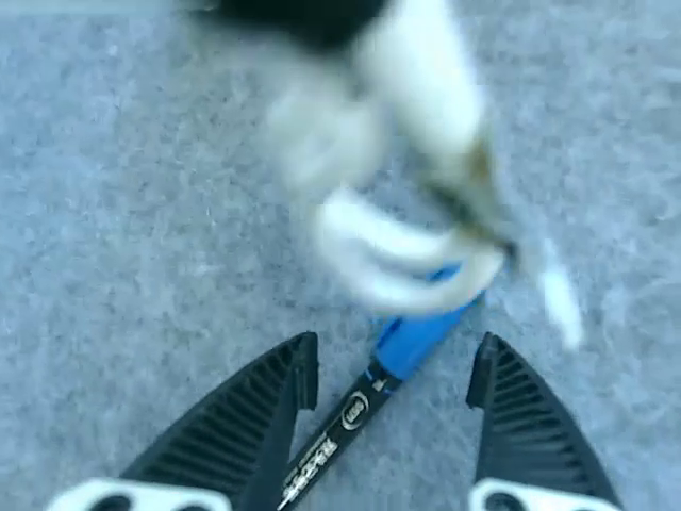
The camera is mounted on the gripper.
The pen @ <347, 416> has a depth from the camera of 14.3 centimetres.
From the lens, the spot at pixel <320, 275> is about 16.2 centimetres away.
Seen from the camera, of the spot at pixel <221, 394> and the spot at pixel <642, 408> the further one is the spot at pixel <642, 408>.
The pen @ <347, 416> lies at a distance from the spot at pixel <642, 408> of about 7.9 centimetres.
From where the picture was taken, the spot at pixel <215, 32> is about 19.6 centimetres away.
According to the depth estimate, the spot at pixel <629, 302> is 12.8 centimetres from the camera.
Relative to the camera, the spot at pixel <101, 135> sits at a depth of 21.4 centimetres.
